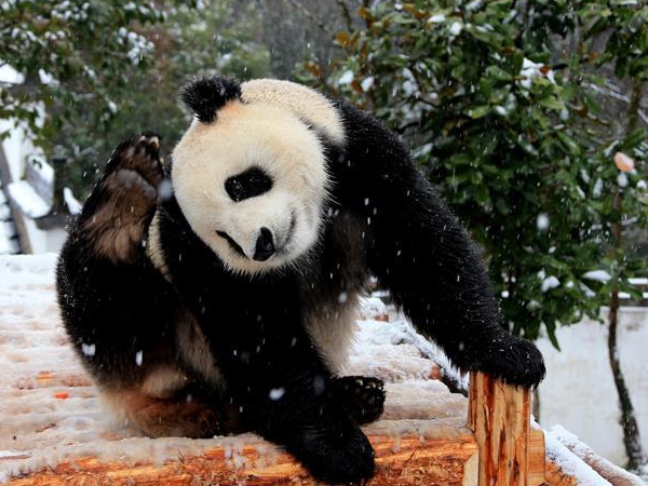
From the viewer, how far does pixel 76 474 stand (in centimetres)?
180

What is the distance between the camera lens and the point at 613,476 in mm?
2516

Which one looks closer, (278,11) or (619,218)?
(619,218)

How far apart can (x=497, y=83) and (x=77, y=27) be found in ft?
10.9

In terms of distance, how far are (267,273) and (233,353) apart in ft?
0.71

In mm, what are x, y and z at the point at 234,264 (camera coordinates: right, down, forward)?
(-216, 51, 2072)

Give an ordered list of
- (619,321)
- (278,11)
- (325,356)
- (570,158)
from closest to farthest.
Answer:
1. (325,356)
2. (570,158)
3. (619,321)
4. (278,11)

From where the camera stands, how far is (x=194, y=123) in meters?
2.09

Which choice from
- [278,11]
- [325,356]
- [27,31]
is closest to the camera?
[325,356]

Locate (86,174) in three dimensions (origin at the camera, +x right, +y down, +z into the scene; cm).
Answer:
(-283, -82, 1011)

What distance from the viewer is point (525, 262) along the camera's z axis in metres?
3.95

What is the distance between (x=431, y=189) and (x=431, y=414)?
59cm

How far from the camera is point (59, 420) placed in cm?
225

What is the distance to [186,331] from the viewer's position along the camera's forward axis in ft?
7.52

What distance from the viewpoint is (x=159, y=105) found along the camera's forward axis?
409 inches

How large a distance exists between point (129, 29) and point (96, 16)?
871 millimetres

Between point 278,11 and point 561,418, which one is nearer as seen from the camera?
point 561,418

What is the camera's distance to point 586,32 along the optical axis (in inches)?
166

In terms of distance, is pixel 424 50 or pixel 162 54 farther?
pixel 162 54

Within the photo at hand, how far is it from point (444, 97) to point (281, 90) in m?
1.98

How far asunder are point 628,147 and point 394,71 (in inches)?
46.7

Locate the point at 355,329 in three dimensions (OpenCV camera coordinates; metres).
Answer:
(0.09, 0.26, 2.57)

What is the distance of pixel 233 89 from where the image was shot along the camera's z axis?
2.05m
